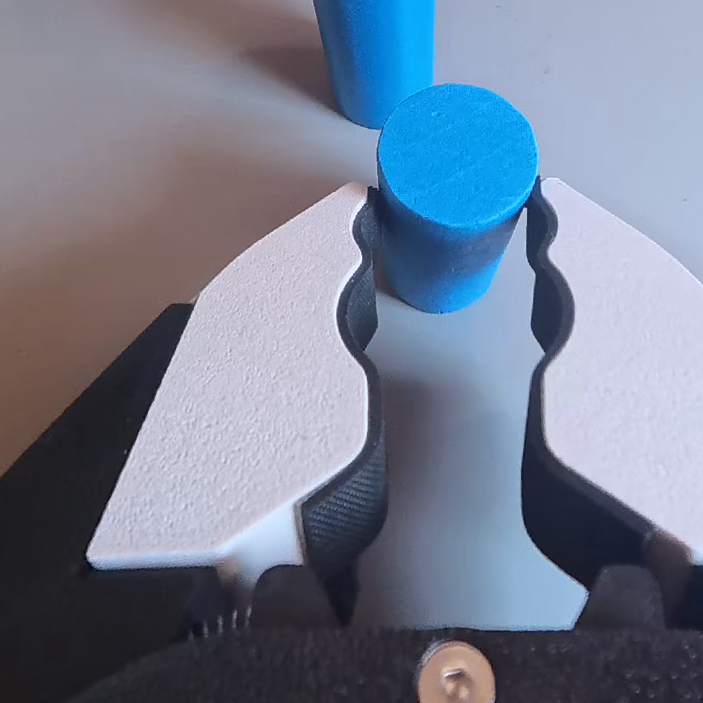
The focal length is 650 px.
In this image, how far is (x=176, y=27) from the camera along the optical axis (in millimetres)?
195

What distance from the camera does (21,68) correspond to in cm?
19.6

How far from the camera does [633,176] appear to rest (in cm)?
17.1

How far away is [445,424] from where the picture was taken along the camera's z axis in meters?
0.164

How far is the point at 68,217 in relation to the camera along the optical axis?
18.5cm

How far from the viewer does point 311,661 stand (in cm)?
5.7
